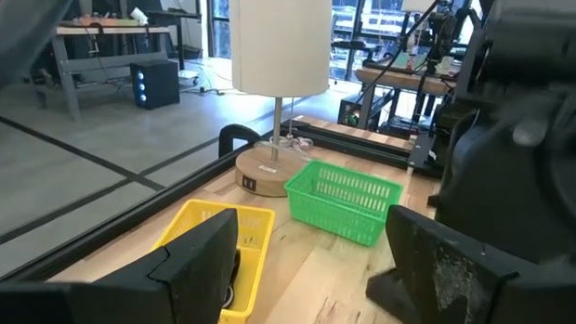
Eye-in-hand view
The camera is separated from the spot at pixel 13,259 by 138.7 cm.
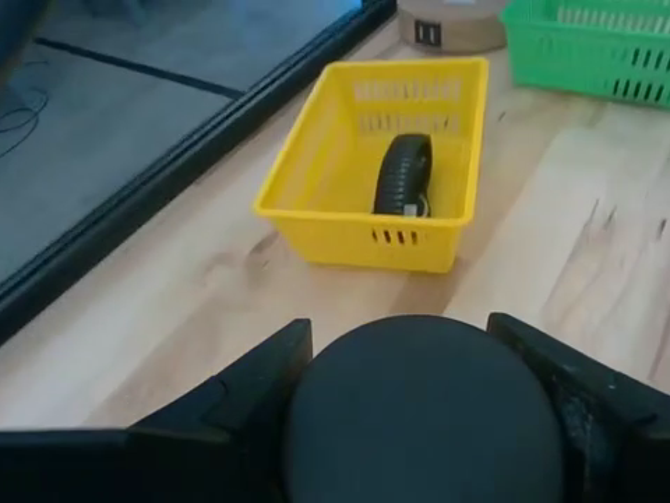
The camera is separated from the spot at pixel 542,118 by 32.9 cm.
